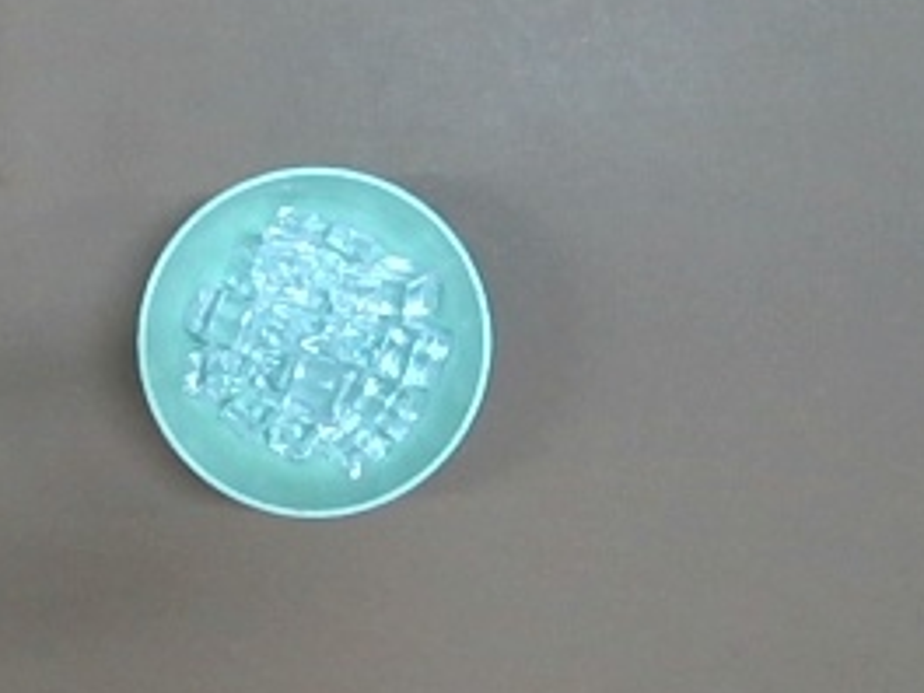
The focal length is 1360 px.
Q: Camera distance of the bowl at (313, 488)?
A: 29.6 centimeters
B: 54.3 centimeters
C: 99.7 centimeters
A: B: 54.3 centimeters
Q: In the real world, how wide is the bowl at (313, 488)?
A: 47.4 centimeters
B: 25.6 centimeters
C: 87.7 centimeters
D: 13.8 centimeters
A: D: 13.8 centimeters
